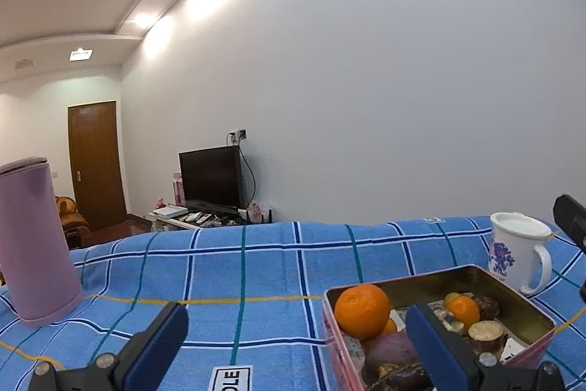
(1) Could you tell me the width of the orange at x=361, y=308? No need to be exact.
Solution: ~47 millimetres
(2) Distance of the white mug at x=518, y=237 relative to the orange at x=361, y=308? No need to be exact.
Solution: ~235 millimetres
